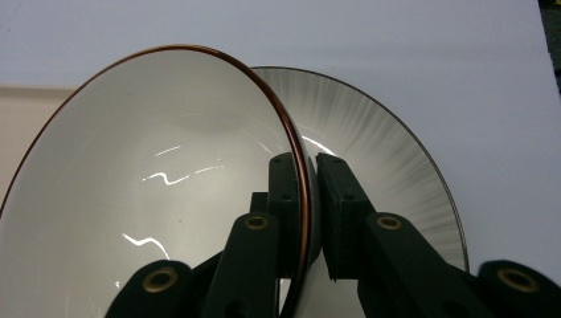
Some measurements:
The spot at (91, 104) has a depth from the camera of 0.134 metres.
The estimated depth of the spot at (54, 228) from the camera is 0.142 metres.
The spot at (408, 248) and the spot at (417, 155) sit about 0.076 metres from each other.
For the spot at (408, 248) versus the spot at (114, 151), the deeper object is the spot at (114, 151).
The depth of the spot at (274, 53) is 0.193 metres.
